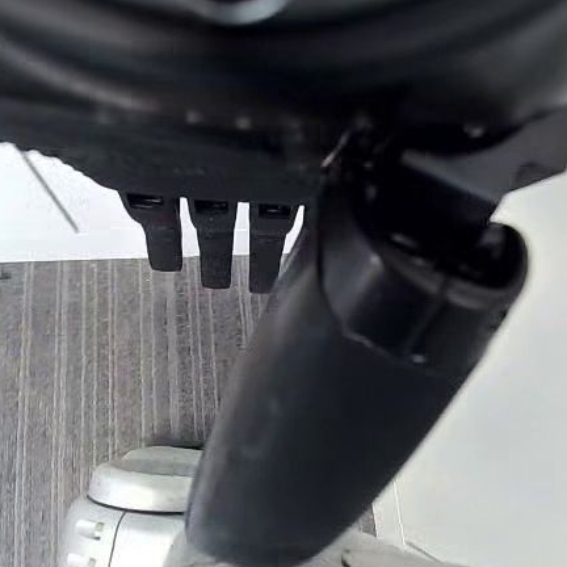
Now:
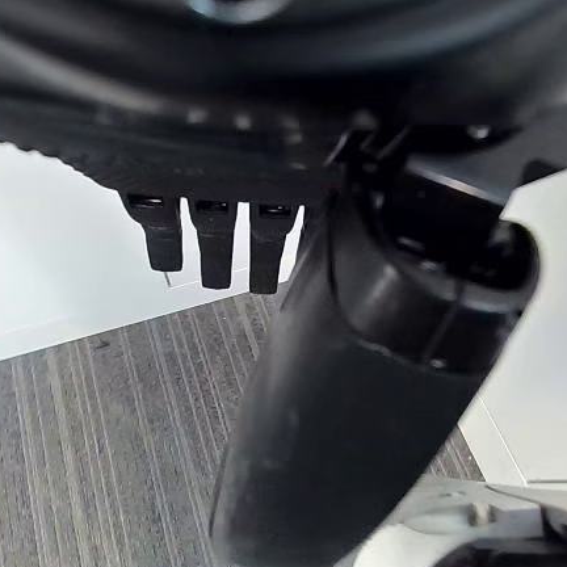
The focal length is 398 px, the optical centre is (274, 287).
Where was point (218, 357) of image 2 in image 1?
[127, 322]
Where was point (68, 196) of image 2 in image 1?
out of view
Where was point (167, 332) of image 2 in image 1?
[78, 280]
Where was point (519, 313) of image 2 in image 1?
on the gripper
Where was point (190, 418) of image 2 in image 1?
[77, 381]
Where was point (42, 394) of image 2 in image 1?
out of view
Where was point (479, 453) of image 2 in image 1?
hidden
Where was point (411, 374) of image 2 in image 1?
on the gripper
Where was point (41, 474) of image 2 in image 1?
out of view
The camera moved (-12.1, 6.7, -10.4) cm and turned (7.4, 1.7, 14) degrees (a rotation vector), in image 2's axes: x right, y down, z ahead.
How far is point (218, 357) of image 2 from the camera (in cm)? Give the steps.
Match in image 1: (127, 322)
Lens distortion: small
Without the rotation = (127, 322) rotated by (-7.4, -1.7, -14) degrees = (129, 413)
Shift in x = 129 - 218 = -89 px
Pixels from centre = 129 - 274 = -145 px
Depth = (focal length * move right - pixels from centre * move ahead) / shift = (398 * (-12.1) - (-145) * (-10.4)) / (-89) = (-4815.8 - 1508) / (-89) = -6323.8 / (-89) = 71.1 cm
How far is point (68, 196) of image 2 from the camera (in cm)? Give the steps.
Match in image 1: out of view, so can't triangulate
Estimated depth ~ 43.0 cm
